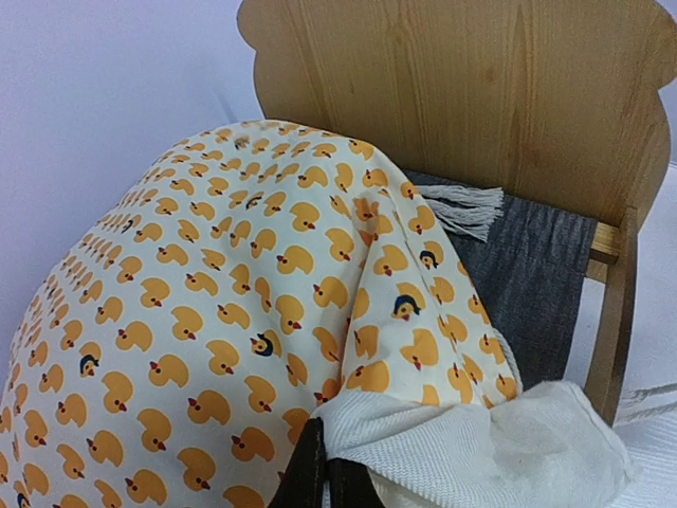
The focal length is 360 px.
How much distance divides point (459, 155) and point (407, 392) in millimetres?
238

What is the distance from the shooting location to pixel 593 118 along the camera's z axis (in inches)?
7.18

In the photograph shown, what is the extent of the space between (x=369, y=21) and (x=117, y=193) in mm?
285

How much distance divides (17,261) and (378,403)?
1.117 ft

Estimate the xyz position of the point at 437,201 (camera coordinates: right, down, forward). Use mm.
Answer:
(90, -38, 286)

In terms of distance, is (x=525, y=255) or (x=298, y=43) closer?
(x=525, y=255)

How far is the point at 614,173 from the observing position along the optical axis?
0.198m

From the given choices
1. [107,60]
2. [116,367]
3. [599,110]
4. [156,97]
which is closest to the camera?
[116,367]

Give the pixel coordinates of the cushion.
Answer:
[212,318]

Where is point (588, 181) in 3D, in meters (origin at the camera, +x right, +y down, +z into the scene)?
(0.194, -0.050, 0.217)

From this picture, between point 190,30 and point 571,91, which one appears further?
point 190,30

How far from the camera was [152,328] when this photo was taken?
5.25 inches

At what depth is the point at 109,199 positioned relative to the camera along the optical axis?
0.316 meters

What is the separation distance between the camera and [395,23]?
0.219 m

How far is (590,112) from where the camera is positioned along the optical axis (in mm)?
181

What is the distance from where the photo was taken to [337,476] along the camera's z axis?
6.5 centimetres

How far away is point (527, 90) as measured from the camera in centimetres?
20.1

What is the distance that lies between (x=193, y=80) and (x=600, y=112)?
38.8 centimetres
